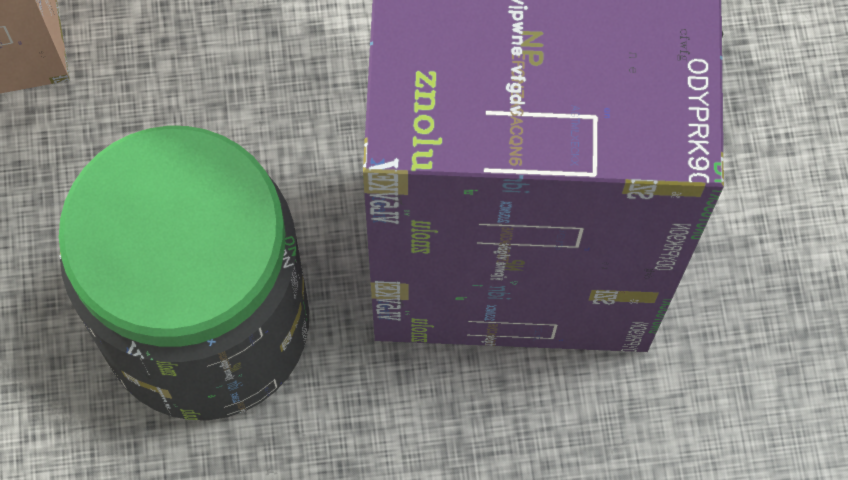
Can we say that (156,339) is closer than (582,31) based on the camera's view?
No

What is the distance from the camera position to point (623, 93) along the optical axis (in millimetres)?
497

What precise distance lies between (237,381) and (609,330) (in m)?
0.128

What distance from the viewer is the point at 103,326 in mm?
560

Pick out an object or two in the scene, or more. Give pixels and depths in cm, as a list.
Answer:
- box (538,167): 49.0 cm

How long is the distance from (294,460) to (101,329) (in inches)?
4.10

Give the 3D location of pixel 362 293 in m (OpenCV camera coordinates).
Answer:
(-0.022, 0.019, 0.655)

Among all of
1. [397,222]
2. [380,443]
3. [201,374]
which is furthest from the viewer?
[380,443]

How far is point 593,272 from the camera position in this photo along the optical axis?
1.851ft

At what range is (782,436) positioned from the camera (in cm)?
63.9

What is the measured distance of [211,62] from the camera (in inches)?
26.93

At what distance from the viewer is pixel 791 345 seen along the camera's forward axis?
0.650 metres

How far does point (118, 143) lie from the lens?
56.2 cm

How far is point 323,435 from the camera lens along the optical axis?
2.094ft

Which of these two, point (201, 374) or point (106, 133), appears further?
point (106, 133)

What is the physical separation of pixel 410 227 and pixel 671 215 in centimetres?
7.6

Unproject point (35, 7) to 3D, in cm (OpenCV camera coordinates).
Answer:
(-13.2, -7.9, 62.2)

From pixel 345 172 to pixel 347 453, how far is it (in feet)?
0.344
